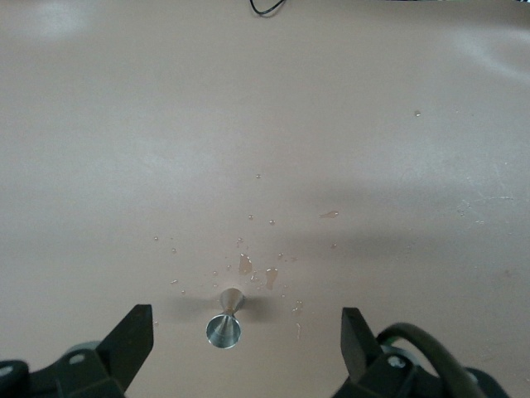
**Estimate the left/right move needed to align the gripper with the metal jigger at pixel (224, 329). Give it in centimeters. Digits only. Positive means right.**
-5.2

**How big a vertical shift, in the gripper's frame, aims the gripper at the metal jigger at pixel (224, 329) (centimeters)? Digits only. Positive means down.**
+14.3

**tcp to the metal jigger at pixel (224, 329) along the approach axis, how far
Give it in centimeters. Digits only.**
27.9

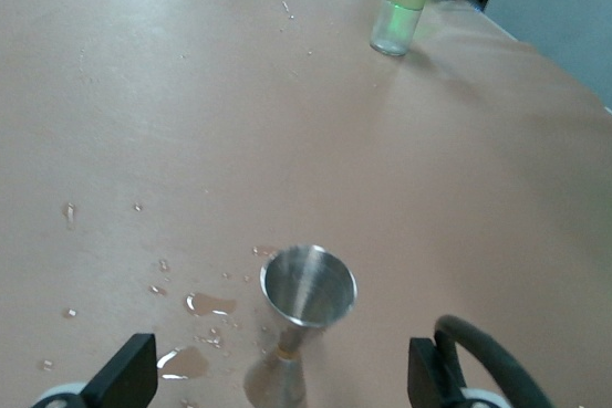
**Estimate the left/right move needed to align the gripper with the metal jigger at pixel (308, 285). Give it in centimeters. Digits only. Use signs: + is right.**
+0.9

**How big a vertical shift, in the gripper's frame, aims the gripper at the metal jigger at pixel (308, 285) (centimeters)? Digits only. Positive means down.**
-0.7

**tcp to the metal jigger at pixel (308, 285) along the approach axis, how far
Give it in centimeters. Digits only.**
7.1

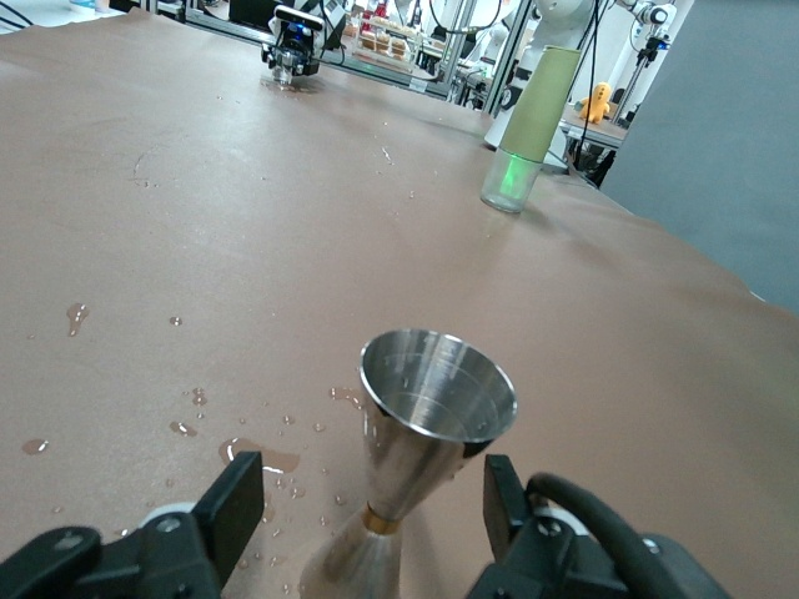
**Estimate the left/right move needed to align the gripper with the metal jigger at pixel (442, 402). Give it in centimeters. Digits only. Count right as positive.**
+2.3

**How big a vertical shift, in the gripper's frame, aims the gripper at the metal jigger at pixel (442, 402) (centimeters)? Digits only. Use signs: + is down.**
-3.1

